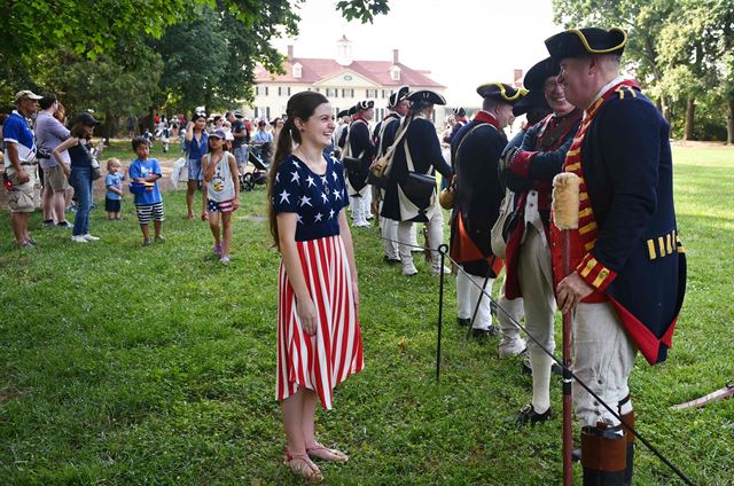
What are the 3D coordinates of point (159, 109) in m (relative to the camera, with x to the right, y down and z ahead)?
(-16.86, -10.88, 50.53)

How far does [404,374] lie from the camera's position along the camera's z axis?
4.96 metres

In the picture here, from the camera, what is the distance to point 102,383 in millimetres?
4734

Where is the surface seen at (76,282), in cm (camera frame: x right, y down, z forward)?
(-350, 48, 746)

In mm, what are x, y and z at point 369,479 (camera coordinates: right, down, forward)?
(16, 1359, 3561)

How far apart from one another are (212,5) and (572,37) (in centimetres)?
625

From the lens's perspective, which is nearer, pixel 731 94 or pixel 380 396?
pixel 380 396

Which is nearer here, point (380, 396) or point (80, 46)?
point (380, 396)

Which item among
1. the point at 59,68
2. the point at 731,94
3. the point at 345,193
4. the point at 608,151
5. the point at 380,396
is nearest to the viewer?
the point at 608,151

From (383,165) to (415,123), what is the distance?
79 centimetres

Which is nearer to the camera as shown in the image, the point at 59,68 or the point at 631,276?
the point at 631,276

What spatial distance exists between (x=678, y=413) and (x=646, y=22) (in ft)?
184

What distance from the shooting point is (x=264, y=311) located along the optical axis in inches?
255

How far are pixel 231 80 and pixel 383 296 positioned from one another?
94.5ft

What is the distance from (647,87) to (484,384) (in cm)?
5709

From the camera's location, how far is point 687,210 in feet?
44.0

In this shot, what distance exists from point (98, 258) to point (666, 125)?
7979mm

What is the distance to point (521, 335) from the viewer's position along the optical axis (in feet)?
18.9

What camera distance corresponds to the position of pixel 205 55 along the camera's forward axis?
1145 inches

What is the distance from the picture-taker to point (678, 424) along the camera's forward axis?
13.3 feet

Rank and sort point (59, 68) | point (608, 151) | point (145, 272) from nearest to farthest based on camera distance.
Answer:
point (608, 151) → point (145, 272) → point (59, 68)

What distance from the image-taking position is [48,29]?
28.1 ft

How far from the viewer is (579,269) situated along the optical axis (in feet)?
9.01
